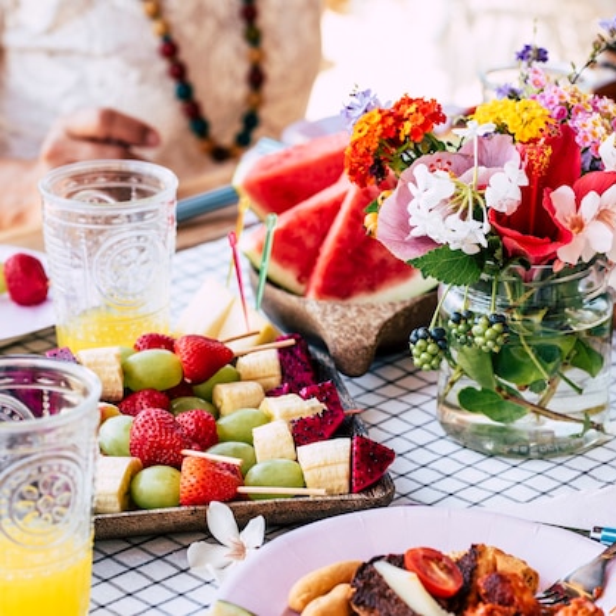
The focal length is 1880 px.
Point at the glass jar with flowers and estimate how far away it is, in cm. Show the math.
Location: (522, 248)
Edge pixels: (519, 53), (554, 454)
Apparent size = √((554 − 519)² + (454 − 53)²) = 403 px
Real size ≈ 24.0 cm
Depth = focal length × real size ÷ apparent size = 1880 × 24.0 ÷ 403 = 112.0 cm
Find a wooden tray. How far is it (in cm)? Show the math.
Location: (266, 506)
Edge pixels: (98, 538), (389, 476)
Apparent size = √((389 − 98)² + (538 − 476)²) = 298 px
Real size ≈ 17.2 cm
Depth = focal length × real size ÷ apparent size = 1880 × 17.2 ÷ 298 = 108.5 cm
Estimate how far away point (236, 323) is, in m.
1.273
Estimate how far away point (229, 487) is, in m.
1.081
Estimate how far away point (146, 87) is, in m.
1.818
